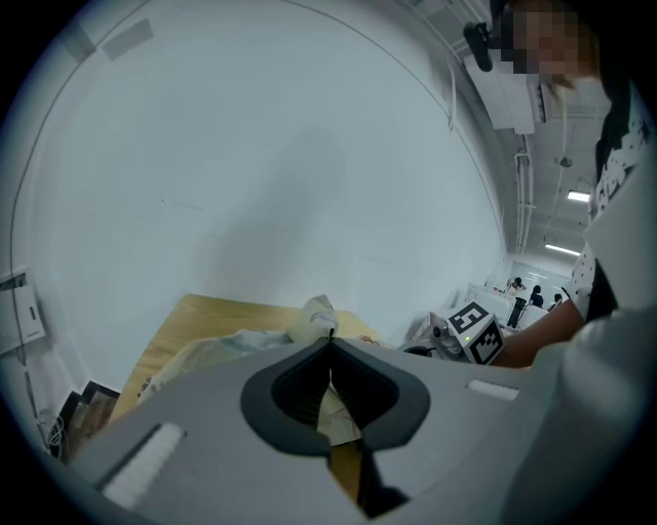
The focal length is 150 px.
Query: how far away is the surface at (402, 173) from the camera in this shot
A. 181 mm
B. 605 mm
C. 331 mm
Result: B.
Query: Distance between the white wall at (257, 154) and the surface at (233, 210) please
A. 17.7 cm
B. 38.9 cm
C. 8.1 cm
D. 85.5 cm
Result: A.
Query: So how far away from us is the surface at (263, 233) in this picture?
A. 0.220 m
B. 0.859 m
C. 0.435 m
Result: C.
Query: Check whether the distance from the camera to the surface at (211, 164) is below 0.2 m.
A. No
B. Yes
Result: A.
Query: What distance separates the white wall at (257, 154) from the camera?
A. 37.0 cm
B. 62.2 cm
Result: A.
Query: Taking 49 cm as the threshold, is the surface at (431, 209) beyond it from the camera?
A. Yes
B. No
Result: A.
